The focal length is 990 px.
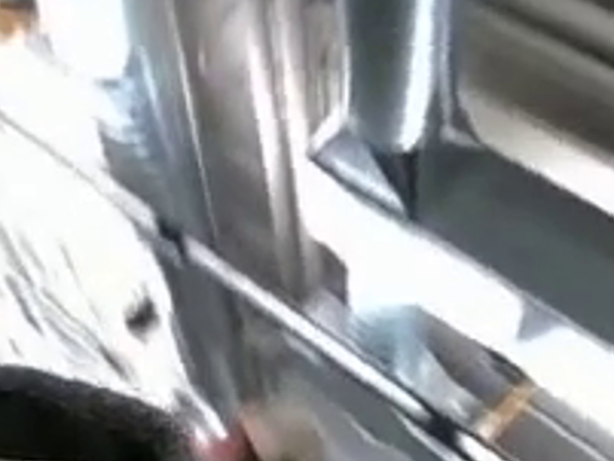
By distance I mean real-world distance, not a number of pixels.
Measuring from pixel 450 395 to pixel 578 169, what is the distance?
1.579 m

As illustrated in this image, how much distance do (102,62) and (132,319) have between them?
1.489m

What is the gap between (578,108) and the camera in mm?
3518

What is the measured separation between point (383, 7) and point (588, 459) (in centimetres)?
241.8

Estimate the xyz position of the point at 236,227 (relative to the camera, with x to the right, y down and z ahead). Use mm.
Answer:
(-390, -13, 5416)

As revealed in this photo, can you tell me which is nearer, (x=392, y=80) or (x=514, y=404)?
(x=392, y=80)

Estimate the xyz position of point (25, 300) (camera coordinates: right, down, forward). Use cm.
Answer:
(-154.5, 37.7, 531.2)

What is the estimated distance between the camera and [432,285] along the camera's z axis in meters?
3.854

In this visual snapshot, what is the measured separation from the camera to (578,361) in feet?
11.731

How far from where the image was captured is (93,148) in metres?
5.172

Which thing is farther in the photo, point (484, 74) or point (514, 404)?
point (514, 404)

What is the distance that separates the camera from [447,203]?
12.122 feet

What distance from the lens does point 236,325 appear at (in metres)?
5.531

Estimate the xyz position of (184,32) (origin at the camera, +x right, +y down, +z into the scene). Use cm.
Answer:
(-57.9, -91.4, 470.3)

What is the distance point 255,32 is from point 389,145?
1.196m

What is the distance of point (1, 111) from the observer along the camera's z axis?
199.96 inches

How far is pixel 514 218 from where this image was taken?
11.949 feet

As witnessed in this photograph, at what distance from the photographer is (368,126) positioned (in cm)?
349.4

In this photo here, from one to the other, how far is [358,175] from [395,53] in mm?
640

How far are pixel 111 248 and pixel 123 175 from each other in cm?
47.1
